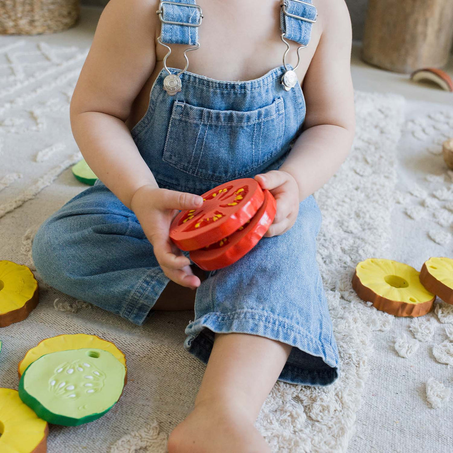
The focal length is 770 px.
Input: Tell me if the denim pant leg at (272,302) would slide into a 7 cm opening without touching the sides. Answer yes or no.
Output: No.
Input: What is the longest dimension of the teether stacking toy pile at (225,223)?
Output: 7.1 cm.
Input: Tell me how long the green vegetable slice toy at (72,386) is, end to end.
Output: 7.0 cm.
